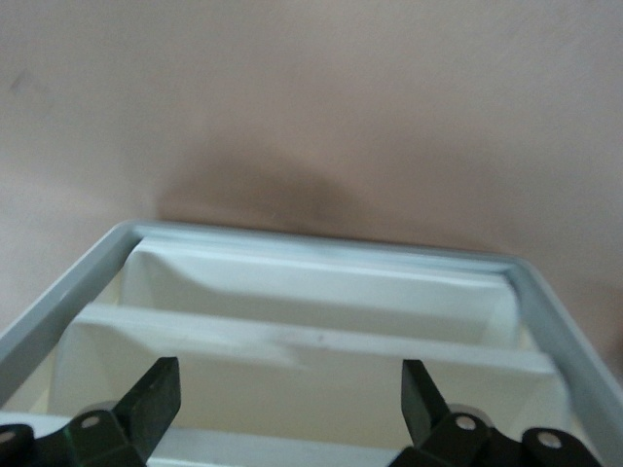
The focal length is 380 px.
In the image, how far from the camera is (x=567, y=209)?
0.762ft

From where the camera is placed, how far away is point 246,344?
19.2 cm

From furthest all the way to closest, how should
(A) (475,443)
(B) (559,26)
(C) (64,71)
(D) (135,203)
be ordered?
(D) (135,203) > (C) (64,71) > (B) (559,26) > (A) (475,443)

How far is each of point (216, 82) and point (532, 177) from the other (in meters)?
0.195

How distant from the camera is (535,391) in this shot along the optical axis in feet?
0.618

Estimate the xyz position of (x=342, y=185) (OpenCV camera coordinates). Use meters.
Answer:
(0.018, -0.034, 0.242)

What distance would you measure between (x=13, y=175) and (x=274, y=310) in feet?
0.695

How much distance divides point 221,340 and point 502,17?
0.702ft

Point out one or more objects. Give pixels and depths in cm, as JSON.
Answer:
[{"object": "drawer", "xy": [321, 341], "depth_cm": 19.0}]

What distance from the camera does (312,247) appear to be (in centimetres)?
25.1

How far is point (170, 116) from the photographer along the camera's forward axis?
9.13 inches

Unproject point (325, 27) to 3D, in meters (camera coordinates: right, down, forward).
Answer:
(0.006, -0.110, 0.197)

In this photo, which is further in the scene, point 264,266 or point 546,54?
point 264,266

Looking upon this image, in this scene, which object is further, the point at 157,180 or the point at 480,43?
the point at 157,180

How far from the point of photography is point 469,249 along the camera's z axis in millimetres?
256

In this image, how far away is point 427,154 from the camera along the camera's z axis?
0.225 metres

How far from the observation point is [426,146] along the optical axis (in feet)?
0.731

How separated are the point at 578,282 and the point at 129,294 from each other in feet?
0.996
